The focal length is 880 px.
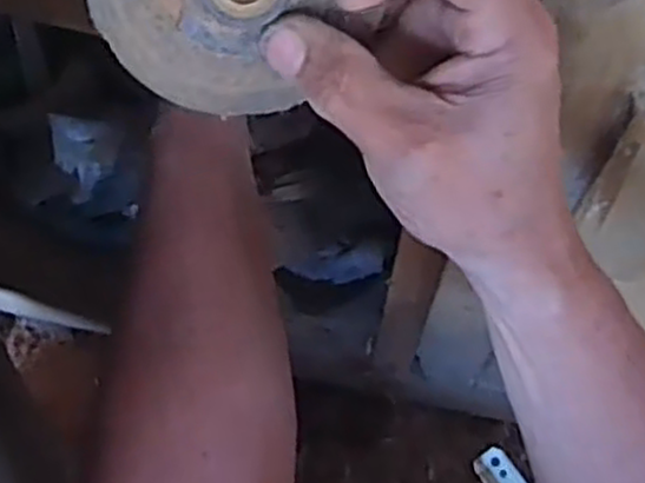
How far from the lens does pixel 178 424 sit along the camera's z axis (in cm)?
35.3

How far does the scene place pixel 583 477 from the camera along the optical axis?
1.162 feet

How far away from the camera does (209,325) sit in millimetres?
368

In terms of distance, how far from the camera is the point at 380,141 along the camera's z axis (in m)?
0.27

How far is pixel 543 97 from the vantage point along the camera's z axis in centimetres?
26.8

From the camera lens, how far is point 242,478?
35.7 centimetres

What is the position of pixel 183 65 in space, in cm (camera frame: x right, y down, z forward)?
(-4.4, -5.7, 27.9)

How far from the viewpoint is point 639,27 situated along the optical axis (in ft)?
1.12

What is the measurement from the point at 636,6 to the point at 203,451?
0.24 meters

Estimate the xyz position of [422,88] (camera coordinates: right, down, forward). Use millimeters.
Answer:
(31, -47, 268)

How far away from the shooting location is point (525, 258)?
296 mm

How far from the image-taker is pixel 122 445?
1.135 feet

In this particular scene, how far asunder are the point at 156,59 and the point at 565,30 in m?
0.17

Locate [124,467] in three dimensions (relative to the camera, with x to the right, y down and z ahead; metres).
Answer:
(-0.076, 0.086, 0.345)
